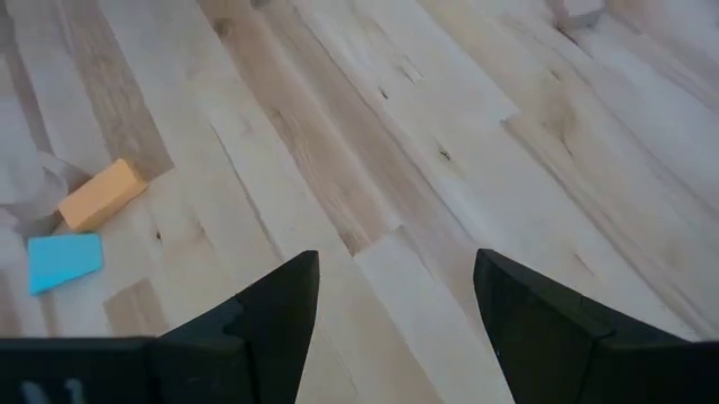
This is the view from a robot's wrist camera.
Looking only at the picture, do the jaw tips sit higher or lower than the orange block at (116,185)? lower
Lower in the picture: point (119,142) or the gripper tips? the gripper tips
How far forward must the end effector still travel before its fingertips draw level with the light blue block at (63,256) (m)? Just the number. 0.141
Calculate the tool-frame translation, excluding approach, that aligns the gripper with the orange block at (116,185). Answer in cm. left: 20.7, down: 3.0
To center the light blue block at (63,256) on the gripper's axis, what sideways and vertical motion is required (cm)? left: 23.4, down: 7.4
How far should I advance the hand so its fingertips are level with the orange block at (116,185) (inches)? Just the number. 7.0
